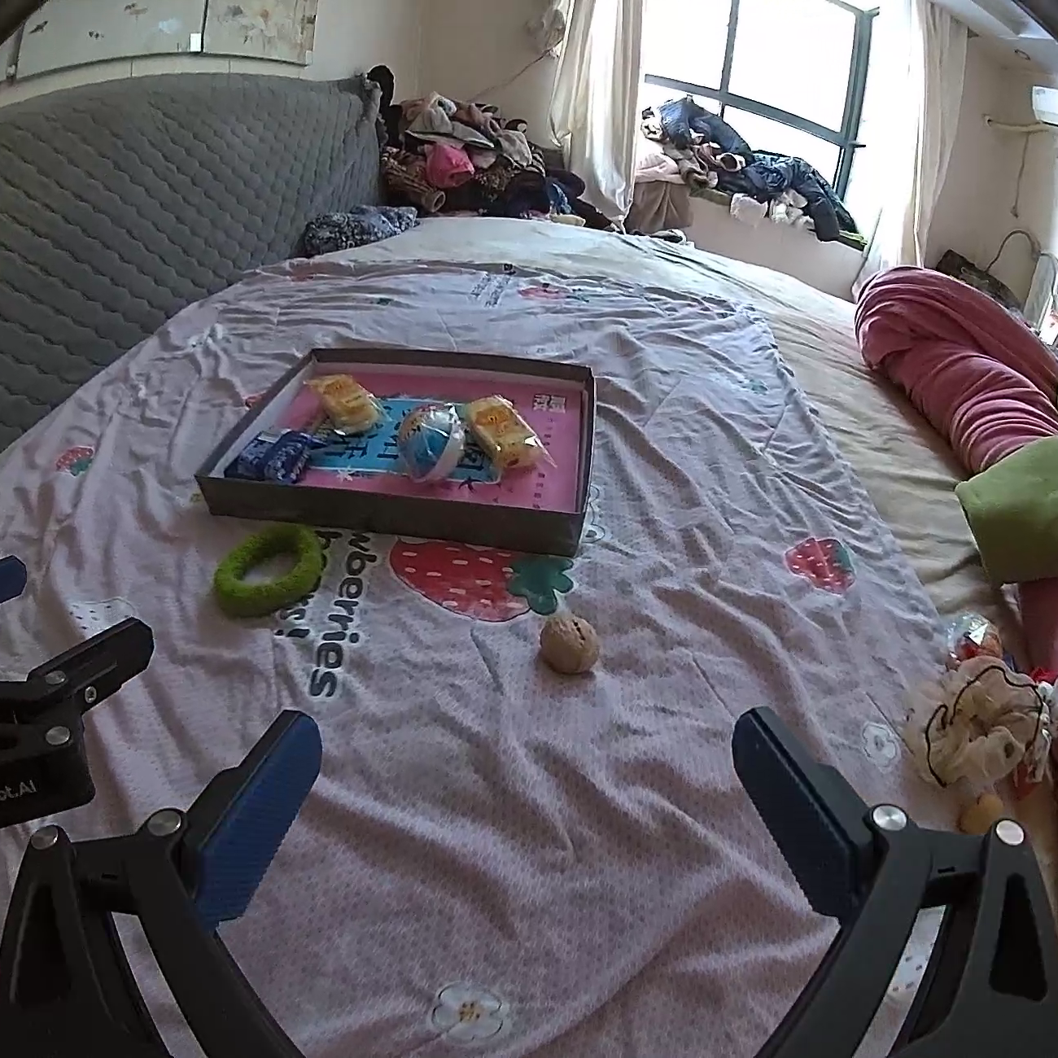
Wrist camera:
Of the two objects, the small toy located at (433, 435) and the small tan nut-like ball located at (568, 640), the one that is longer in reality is the small toy.
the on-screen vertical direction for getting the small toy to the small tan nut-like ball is down
